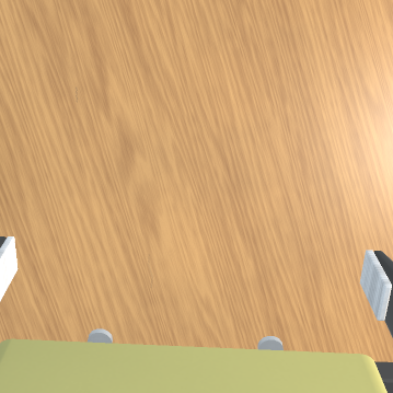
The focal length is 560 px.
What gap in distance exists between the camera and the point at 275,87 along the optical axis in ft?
1.104

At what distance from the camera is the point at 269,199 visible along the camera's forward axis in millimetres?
339

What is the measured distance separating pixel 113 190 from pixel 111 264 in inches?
1.64

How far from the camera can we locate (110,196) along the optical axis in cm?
31.3

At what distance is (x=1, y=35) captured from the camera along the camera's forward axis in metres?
0.294

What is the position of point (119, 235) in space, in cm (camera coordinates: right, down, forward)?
(-4.3, 2.2, 31.5)

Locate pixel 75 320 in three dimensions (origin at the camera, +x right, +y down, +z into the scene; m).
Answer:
(-0.067, 0.068, 0.311)

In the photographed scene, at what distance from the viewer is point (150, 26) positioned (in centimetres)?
31.5

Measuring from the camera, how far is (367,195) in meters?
0.356

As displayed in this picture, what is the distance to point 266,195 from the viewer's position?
1.109 feet

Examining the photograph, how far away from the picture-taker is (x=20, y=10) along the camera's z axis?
29.6cm

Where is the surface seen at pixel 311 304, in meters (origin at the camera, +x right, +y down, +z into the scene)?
(0.070, 0.066, 0.349)

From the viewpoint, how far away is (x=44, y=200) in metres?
0.303
